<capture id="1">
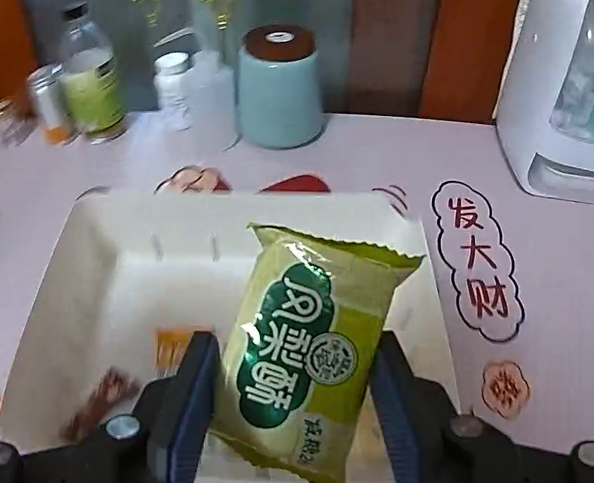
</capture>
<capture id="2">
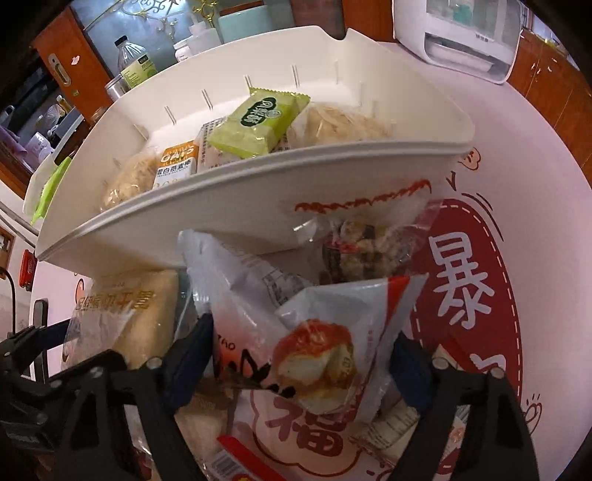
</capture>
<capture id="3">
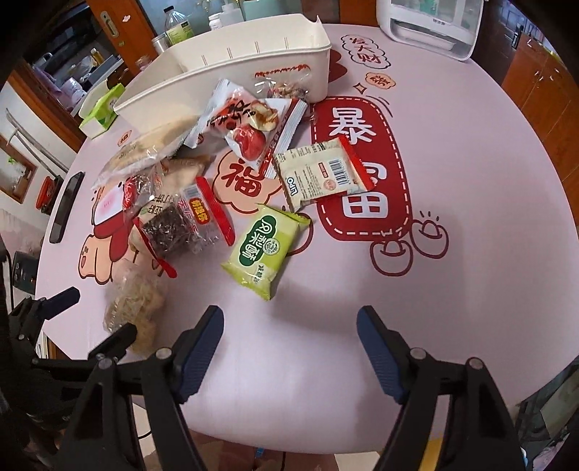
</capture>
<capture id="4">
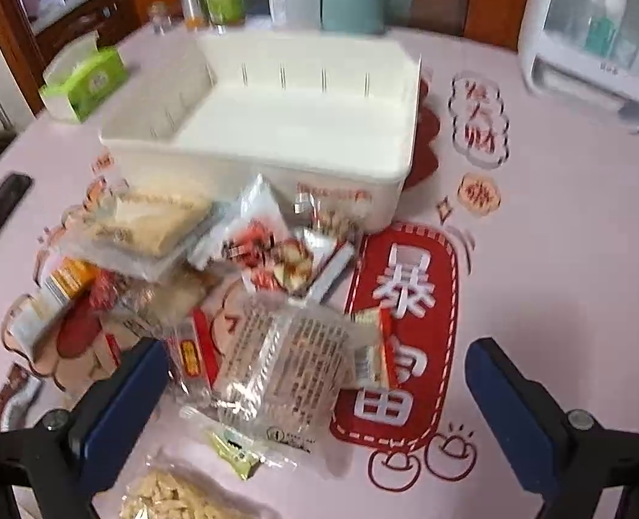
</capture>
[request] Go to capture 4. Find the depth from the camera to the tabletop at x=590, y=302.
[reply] 30 cm
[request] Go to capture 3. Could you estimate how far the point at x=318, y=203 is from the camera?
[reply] 19 cm
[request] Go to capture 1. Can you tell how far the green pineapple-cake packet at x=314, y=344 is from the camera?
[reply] 10 cm
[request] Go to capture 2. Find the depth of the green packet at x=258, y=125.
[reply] 12 cm
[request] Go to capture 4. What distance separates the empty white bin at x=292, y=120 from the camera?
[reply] 44 cm
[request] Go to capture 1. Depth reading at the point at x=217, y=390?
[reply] 10 cm
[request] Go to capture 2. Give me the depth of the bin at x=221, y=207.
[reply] 9 cm
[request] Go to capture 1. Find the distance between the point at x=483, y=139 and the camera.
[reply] 58 cm
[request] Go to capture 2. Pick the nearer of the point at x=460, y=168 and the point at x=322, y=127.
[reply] the point at x=322, y=127
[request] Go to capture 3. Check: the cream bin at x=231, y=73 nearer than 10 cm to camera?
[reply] no
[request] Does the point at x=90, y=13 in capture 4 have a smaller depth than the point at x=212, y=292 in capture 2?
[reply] no
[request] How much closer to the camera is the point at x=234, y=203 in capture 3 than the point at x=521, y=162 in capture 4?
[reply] 19 cm
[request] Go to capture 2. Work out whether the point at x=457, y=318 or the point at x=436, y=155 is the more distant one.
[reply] the point at x=457, y=318
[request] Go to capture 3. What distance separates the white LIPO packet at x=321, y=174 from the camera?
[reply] 19 cm
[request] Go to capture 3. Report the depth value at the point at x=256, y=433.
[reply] 14 cm
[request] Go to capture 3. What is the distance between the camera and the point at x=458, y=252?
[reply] 16 cm
